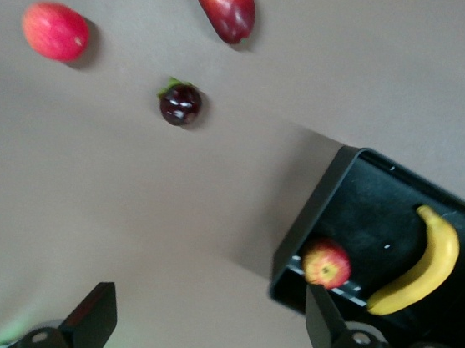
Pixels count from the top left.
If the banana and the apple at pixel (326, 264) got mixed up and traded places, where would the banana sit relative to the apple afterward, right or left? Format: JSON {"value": "left"}
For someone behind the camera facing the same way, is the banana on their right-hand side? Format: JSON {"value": "yes"}
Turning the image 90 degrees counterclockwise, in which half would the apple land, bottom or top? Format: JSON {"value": "top"}
